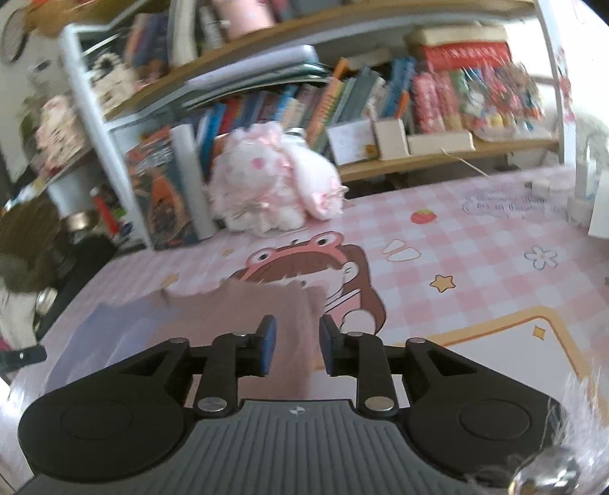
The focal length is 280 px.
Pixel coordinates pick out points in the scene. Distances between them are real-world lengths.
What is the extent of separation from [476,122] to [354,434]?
1.808 feet

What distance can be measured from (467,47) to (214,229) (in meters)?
0.615

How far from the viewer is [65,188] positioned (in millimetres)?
709

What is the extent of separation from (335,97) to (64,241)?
2.499ft

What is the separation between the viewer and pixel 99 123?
457 mm

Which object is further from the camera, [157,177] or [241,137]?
[157,177]

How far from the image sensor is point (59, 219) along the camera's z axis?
23.18 inches

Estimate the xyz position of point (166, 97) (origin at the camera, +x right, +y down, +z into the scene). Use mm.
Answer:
(-297, -360, 534)

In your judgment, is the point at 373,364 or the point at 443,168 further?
the point at 443,168

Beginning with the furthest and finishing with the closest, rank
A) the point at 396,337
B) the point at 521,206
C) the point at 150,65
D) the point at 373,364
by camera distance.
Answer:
the point at 150,65
the point at 521,206
the point at 396,337
the point at 373,364

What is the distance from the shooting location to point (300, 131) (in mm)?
462

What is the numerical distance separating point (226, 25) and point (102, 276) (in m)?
0.614

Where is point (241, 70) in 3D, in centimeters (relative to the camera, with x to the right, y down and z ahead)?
(-8.5, -28.9, 37.4)

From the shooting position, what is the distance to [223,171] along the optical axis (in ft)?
1.464

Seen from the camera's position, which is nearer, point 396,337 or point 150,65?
point 396,337

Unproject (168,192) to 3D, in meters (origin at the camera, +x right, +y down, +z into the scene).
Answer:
(-0.241, -0.117, 0.493)

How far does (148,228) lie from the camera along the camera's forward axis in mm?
562

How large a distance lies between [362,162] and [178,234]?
37.8cm

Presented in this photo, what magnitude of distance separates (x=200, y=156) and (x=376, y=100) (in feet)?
1.210

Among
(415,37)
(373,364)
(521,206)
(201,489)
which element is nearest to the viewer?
(201,489)

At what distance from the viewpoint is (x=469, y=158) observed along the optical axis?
413 mm

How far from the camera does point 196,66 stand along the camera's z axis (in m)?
0.393

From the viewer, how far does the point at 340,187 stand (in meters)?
0.421
